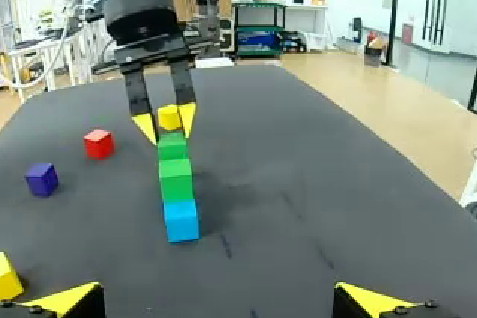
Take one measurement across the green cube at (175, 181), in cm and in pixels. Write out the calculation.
Physical size ≈ 4.0 cm
Endpoints: (173, 159), (177, 201)
Size in pixels = sqrt((177 - 173)^2 + (201 - 159)^2) = 42 px
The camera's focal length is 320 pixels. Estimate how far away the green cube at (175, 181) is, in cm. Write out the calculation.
Depth = focal length * physical size / size in pixels = 320 * 4.0 / 42 = 30.5 cm
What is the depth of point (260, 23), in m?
4.213
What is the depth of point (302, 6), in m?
4.205
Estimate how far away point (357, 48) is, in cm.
439.6
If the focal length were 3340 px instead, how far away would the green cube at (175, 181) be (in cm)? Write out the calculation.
Depth = focal length * physical size / size in pixels = 3340 * 4.0 / 42 = 318.1 cm
